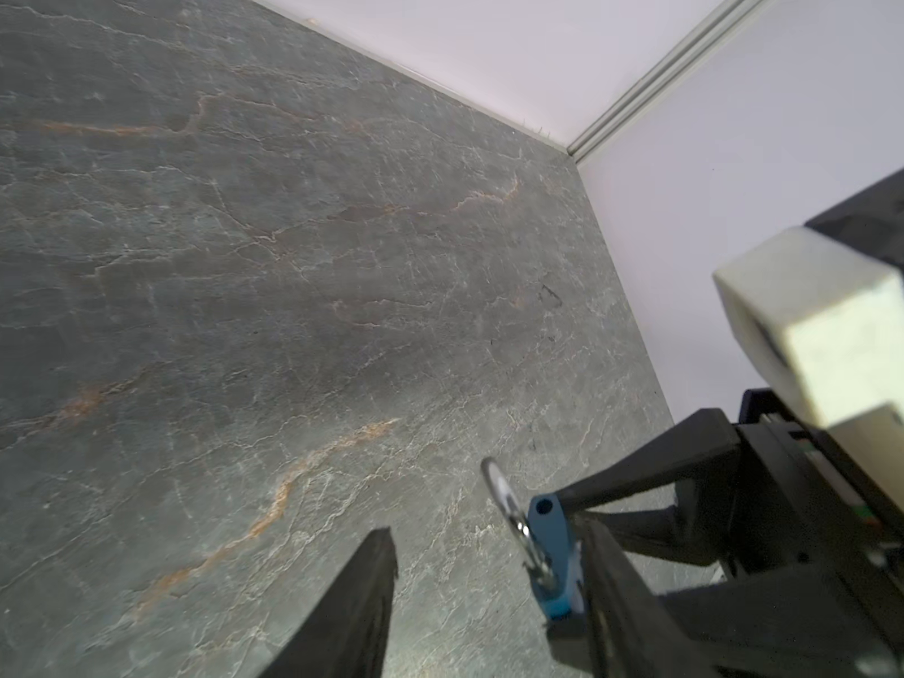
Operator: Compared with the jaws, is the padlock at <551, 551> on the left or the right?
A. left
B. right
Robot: B. right
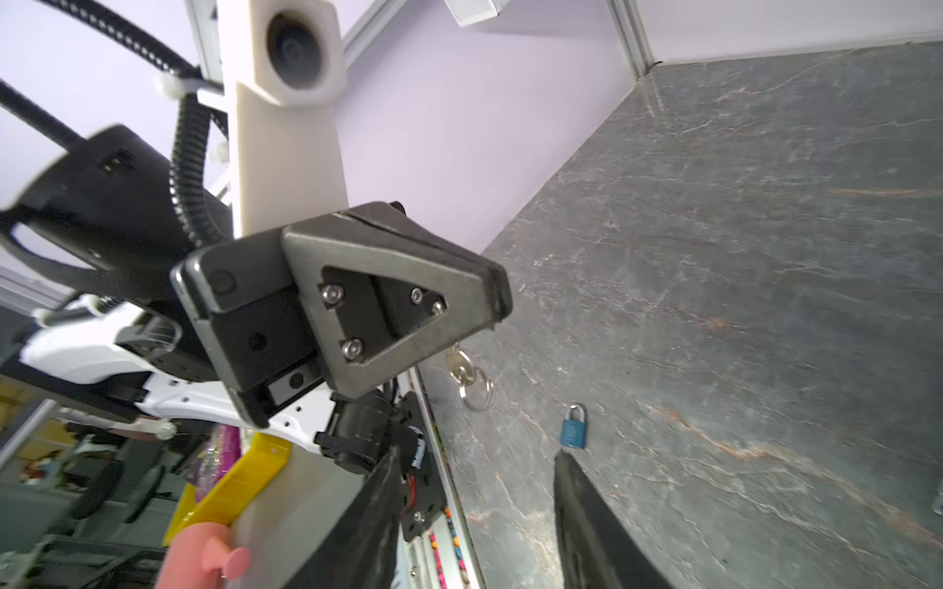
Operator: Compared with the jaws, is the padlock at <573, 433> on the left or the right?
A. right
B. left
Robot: A. right
